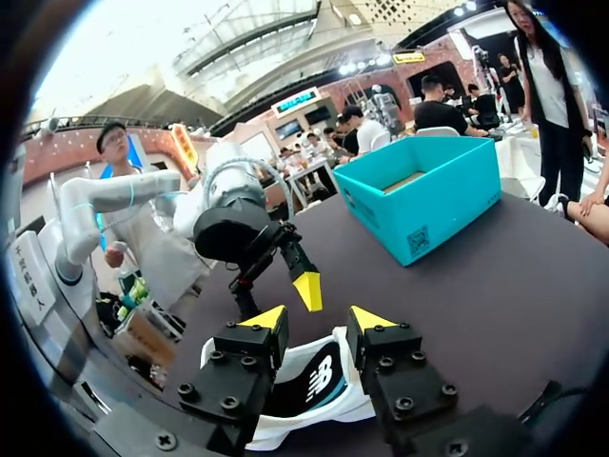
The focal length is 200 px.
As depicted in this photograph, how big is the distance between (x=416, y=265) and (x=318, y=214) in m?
0.484

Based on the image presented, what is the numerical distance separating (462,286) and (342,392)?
226 mm

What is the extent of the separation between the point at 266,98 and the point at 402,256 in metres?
7.434

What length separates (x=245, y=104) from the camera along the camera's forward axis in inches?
220.07

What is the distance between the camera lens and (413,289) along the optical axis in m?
0.281

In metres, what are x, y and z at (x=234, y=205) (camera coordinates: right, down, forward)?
(-0.114, -0.039, 0.254)

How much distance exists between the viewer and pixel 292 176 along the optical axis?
2.448 m

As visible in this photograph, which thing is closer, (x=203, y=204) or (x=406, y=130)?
(x=203, y=204)

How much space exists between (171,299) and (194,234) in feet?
2.801

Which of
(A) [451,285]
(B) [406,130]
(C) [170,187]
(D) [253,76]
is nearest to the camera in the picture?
(A) [451,285]

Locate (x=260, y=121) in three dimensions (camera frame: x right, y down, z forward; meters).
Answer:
(-2.032, -3.945, 6.019)

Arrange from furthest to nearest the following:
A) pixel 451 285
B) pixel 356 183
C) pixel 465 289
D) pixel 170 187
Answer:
1. pixel 170 187
2. pixel 356 183
3. pixel 451 285
4. pixel 465 289

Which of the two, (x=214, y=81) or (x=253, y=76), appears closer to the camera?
(x=214, y=81)

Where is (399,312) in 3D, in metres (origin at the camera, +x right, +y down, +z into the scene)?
(0.118, 0.115, 0.261)

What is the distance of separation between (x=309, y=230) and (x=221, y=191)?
1.365ft

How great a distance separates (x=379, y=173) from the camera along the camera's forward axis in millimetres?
620

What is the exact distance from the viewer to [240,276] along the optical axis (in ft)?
0.851

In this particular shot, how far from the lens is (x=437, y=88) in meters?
1.064

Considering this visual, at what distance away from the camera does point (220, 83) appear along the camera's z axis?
4566mm

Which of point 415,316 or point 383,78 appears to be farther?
point 383,78

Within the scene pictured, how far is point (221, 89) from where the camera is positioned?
4.862 m

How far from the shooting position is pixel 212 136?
5.940 m

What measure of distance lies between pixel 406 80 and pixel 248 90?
527.1cm
